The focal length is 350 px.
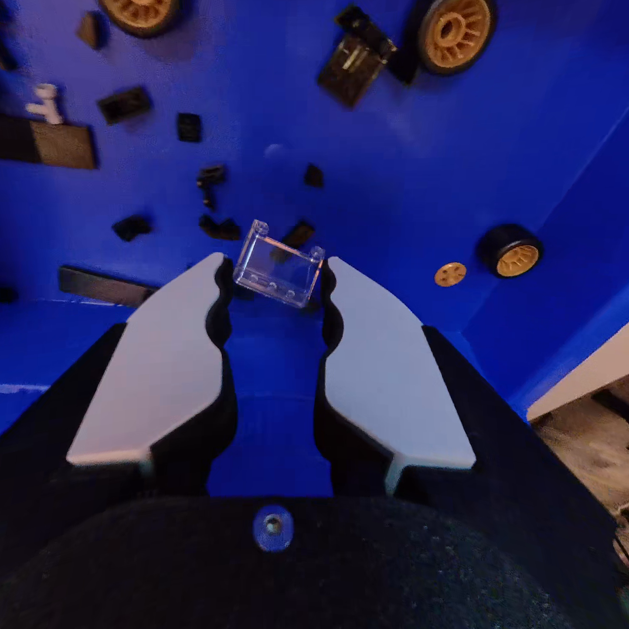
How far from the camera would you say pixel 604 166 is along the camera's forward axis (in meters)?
0.151

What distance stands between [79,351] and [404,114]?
174mm

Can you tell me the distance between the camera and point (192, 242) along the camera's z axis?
156 millimetres

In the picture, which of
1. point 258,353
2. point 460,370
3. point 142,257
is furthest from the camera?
point 258,353

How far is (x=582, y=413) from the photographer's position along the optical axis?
76.08 inches

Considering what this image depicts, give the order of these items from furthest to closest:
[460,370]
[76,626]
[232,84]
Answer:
[232,84] > [460,370] > [76,626]

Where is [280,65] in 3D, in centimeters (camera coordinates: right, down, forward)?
(-1.2, -8.6, 11.2)

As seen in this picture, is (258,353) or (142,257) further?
(258,353)

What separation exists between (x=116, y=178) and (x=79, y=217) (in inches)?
1.08

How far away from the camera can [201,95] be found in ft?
0.376

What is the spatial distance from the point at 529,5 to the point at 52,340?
22.8 cm

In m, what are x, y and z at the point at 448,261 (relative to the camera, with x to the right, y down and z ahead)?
(0.066, -0.029, 0.185)

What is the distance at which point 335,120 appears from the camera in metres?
0.128

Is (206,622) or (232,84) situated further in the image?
(232,84)

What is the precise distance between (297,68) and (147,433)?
12.0cm

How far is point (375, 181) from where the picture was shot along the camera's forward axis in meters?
0.148

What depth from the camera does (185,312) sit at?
0.303 ft

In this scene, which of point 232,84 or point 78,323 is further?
point 78,323

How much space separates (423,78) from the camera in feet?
0.401

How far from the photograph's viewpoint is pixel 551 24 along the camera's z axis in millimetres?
117

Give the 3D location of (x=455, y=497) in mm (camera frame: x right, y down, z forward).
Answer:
(22, 29, 62)

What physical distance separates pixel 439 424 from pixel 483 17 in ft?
0.373

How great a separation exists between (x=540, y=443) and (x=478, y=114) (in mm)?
120
